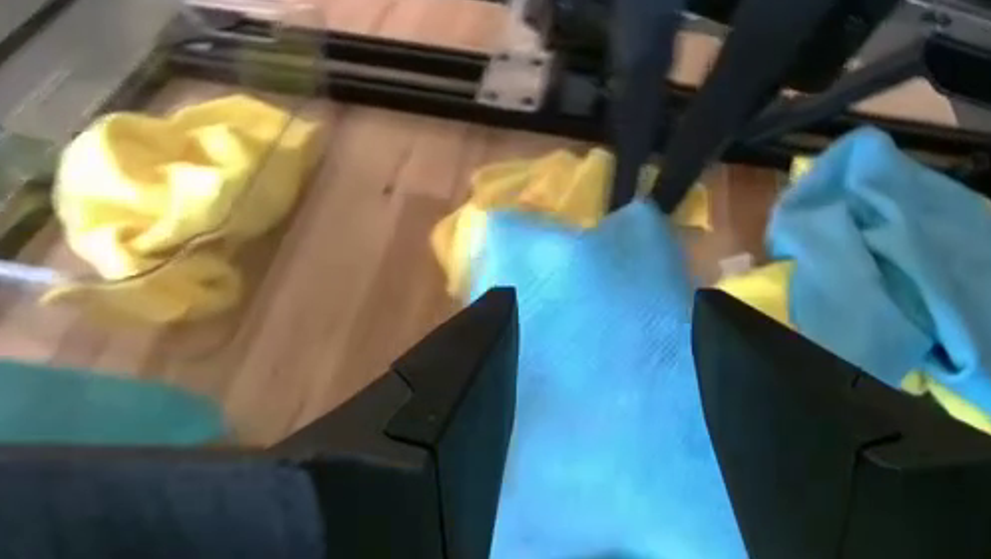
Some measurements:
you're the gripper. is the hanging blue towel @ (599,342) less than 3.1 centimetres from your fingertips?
yes

